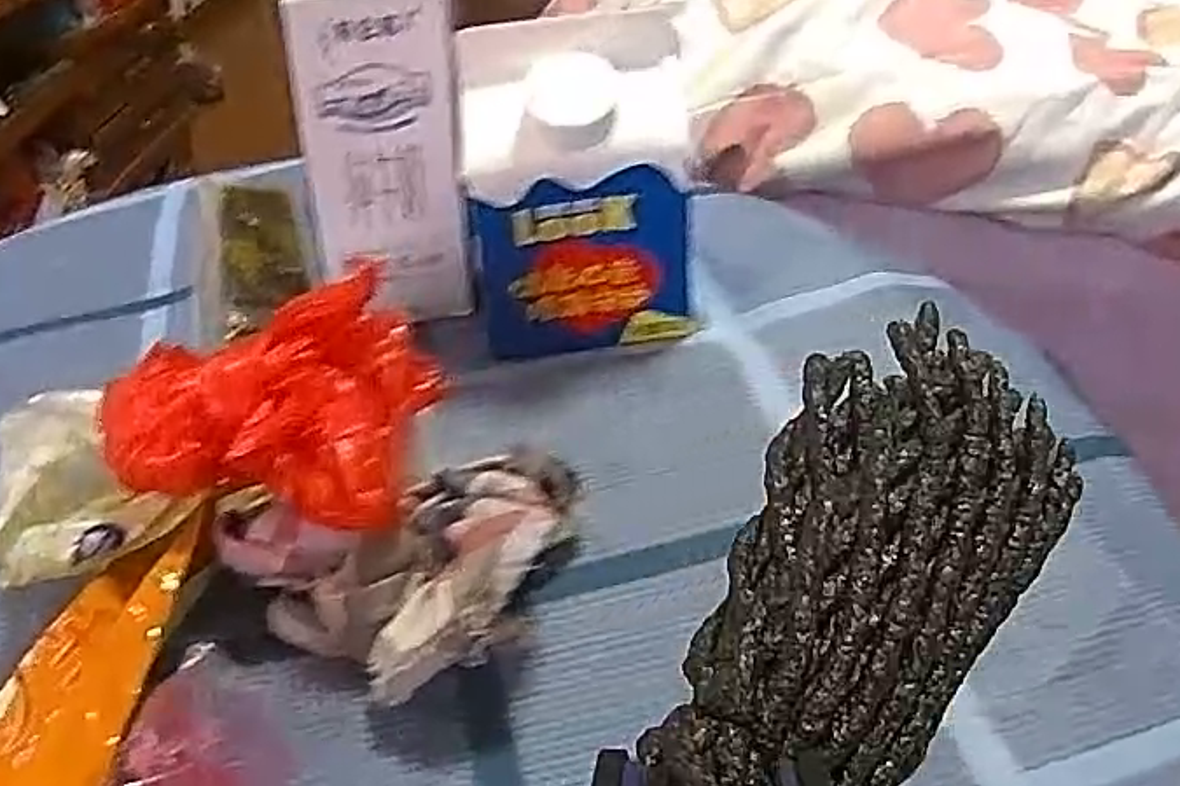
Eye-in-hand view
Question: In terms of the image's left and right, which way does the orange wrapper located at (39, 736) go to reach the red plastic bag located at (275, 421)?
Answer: right

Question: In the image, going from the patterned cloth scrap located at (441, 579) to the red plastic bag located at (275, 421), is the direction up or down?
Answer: up

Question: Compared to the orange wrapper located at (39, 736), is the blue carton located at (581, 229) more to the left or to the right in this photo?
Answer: right

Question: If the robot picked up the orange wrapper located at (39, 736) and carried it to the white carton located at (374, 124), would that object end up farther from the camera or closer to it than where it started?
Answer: farther

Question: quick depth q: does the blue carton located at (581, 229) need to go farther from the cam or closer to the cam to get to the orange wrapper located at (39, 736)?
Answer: closer

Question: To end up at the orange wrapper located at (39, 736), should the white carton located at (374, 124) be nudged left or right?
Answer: left

